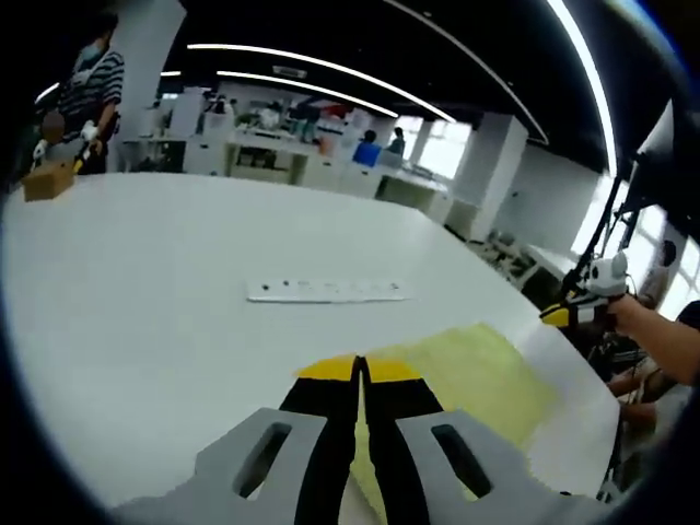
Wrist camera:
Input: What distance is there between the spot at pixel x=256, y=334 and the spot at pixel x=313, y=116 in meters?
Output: distance from the spot at pixel x=256, y=334 to the spot at pixel x=313, y=116 is roughly 6.12m
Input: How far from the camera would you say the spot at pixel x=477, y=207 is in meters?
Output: In camera coordinates, the spot at pixel x=477, y=207 has a depth of 3.27m.
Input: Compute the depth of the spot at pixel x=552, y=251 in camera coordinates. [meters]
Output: The distance between the lens and the spot at pixel x=552, y=251 is 3.07m.
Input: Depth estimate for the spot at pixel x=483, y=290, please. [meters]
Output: The camera depth at the spot at pixel x=483, y=290 is 0.53m.
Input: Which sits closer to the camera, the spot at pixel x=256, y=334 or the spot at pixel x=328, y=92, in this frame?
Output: Depth-wise, of the spot at pixel x=256, y=334 and the spot at pixel x=328, y=92, the nearer is the spot at pixel x=256, y=334.
